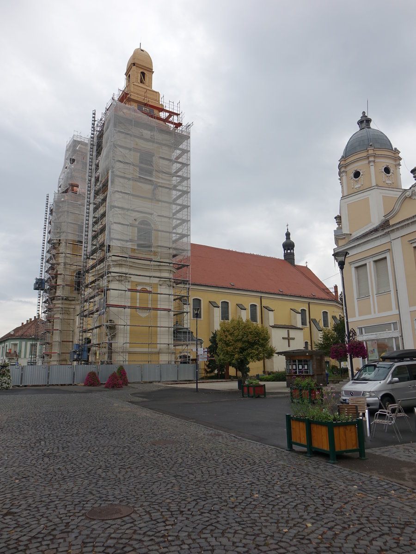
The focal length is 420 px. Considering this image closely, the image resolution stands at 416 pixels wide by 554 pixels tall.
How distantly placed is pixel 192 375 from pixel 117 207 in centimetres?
1557

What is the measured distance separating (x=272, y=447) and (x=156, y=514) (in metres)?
4.39

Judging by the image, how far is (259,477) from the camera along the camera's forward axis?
6438mm

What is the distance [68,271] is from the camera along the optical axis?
44.7 m

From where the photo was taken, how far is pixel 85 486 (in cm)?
595

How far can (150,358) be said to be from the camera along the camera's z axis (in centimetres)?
3522

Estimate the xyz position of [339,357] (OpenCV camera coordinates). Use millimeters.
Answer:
(5503, 3387, 17750)

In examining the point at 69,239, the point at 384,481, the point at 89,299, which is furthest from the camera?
the point at 69,239

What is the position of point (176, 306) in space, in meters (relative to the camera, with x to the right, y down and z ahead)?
(-3.02, 2.85, 40.38)

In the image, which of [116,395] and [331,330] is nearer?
[116,395]

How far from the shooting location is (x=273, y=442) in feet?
30.2

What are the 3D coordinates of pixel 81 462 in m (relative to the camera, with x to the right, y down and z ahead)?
(-2.21, 3.25, 7.38)

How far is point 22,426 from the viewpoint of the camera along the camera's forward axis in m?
11.5

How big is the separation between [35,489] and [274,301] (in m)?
45.6

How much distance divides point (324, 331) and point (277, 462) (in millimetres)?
41626

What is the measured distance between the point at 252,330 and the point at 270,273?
27986 millimetres

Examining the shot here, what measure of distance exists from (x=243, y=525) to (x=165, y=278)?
3322 cm

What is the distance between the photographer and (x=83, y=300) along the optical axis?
39.7 metres

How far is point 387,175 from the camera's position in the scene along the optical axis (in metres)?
24.8

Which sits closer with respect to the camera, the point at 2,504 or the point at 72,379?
the point at 2,504

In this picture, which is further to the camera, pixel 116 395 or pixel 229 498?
pixel 116 395

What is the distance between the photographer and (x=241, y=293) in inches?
1874

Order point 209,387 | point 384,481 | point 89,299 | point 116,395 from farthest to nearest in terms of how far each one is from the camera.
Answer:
point 89,299 > point 209,387 > point 116,395 > point 384,481
